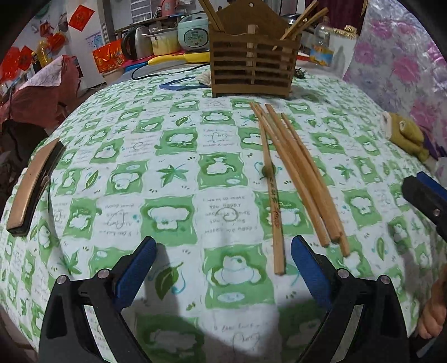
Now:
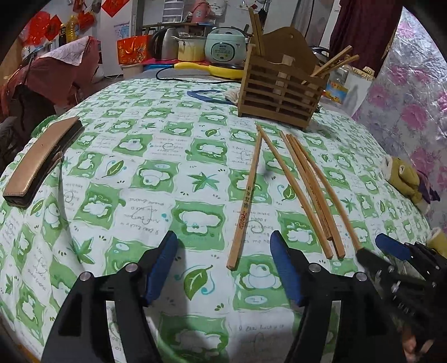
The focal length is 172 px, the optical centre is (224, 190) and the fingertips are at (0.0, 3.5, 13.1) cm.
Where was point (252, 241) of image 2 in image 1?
[226, 231]
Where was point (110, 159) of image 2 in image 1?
[87, 171]
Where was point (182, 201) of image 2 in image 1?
[151, 199]
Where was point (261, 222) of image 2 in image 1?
[235, 208]
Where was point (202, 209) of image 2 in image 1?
[171, 203]
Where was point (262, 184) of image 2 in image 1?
[236, 165]
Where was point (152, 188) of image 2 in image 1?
[123, 191]
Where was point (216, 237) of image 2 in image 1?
[187, 231]
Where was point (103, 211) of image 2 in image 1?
[84, 223]
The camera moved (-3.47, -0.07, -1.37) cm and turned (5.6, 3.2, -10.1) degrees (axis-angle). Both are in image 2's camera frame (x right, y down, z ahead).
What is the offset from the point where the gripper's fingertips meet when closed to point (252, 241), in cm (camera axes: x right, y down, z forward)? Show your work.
In image 1: (226, 231)
Lens distortion: small
With the camera's turn undone = (226, 231) rotated by (-5.6, -3.2, 10.1) degrees = (207, 248)
Shift in x = 207 − 252 = -45 px
Pixels from centre = 207 − 224 = -17 px
Depth = (focal length × move right − pixels from centre × move ahead) ÷ shift = (172 × (-3.47) − (-17) × (-1.37)) ÷ (-45) = (-596.84 − 23.29) ÷ (-45) = -620.13 ÷ (-45) = 13.8 cm
Right of the camera ≈ 2.4 cm
Down from the camera ≈ 4.3 cm
Offset = (right, down, depth) − fingertips = (2.4, 4.3, 13.8) − (0.0, 3.5, 13.1) = (2.4, 0.8, 0.7) cm
Is that point where the fingertips would close? maybe
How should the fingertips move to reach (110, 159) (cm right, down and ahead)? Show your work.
In image 1: (87, 171)
Lens distortion: too large to triangulate
Estimated depth ≈ 16.3 cm
Right of the camera ≈ -12.9 cm
Down from the camera ≈ -3.5 cm
Offset = (right, down, depth) − fingertips = (-12.9, -3.5, 16.3) − (0.0, 3.5, 13.1) = (-12.9, -7.0, 3.2) cm
Is that point where the fingertips would close? no
